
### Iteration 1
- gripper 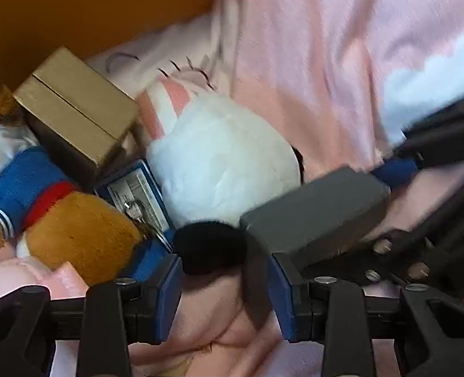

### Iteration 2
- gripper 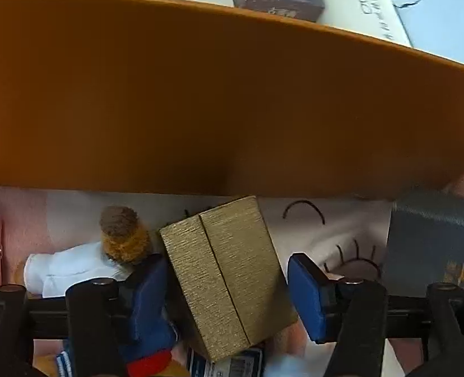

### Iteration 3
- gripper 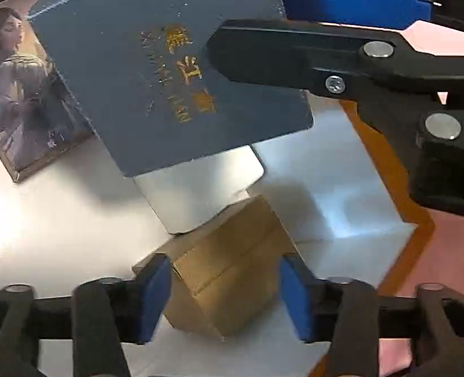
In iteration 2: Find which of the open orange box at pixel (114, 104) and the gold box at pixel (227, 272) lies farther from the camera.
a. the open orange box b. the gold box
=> b
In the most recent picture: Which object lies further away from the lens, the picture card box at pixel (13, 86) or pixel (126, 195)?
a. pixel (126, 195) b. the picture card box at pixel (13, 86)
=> a

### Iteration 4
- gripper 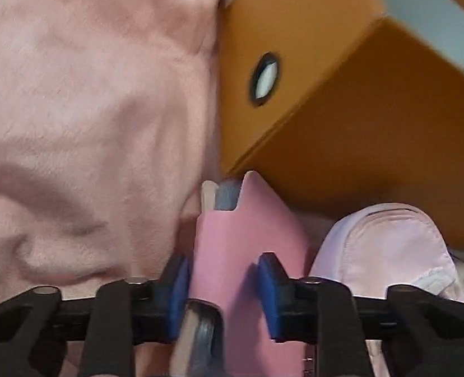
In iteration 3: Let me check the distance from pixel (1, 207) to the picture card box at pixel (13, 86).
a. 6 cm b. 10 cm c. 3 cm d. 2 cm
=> a

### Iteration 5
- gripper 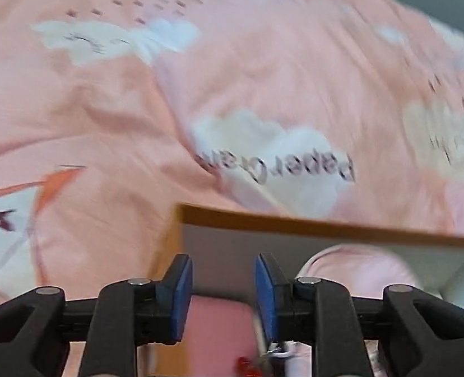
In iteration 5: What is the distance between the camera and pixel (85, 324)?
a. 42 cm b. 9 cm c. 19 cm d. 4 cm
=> b
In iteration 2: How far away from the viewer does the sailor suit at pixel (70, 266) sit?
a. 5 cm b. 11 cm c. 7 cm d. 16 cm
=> d
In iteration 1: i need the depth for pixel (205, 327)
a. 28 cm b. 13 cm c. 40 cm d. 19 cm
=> d
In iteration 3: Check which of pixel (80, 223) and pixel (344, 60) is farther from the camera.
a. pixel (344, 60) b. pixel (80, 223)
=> b
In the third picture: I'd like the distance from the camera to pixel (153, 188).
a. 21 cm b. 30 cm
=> a
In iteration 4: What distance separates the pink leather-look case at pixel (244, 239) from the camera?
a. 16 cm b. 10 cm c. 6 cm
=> a
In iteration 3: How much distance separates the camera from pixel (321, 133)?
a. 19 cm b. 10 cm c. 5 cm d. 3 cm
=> a
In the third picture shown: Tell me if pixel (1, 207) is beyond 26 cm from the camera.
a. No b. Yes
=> a
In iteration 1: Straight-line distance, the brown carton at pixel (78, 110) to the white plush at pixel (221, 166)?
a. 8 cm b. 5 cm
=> a
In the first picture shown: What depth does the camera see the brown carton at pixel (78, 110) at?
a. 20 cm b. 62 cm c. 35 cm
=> a
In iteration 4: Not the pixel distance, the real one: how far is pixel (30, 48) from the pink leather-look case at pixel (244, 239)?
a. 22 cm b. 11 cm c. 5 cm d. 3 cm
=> b
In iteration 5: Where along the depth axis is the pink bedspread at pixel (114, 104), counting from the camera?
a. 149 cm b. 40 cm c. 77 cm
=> b
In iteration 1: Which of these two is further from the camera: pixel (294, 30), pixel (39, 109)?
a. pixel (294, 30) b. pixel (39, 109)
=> a
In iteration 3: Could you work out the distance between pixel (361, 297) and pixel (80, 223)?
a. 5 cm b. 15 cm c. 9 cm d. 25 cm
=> b
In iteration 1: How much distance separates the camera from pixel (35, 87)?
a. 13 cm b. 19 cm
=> b
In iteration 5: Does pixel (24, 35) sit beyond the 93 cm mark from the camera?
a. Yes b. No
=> b
